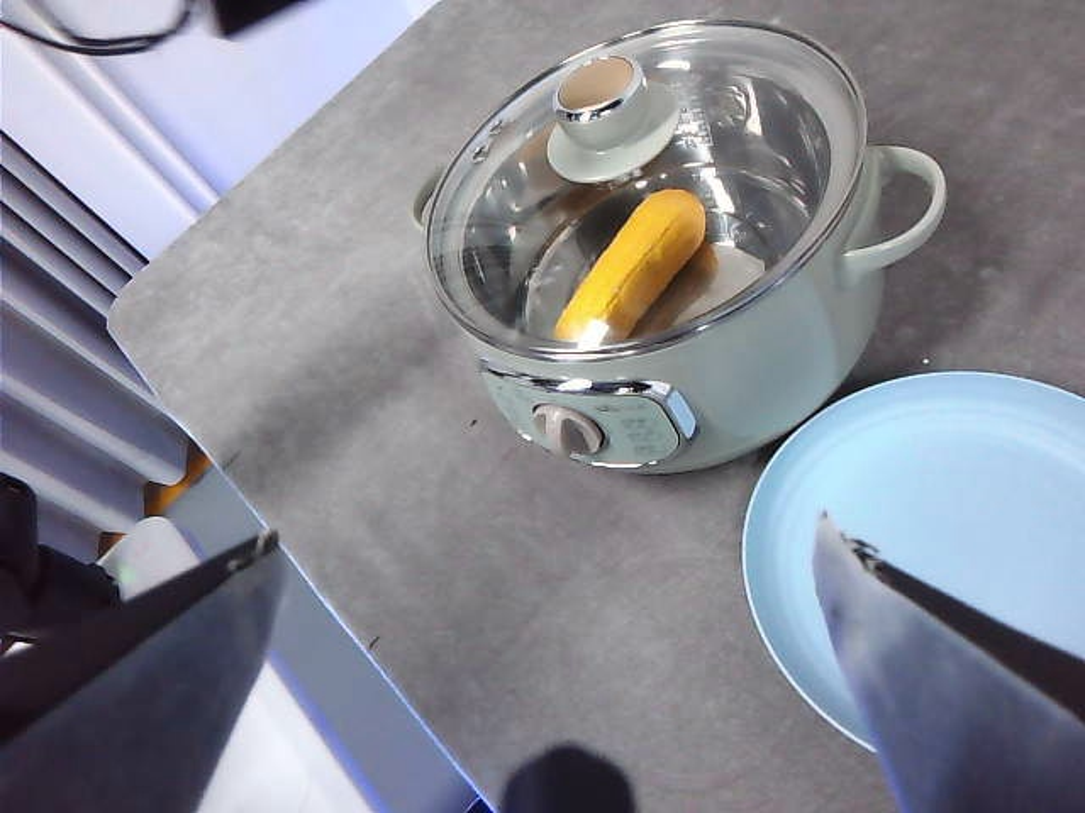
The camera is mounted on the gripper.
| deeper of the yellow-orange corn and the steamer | the yellow-orange corn |
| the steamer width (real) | 24.6 centimeters |
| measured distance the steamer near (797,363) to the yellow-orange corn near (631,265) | 11.5 centimeters |
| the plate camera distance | 38.2 centimeters |
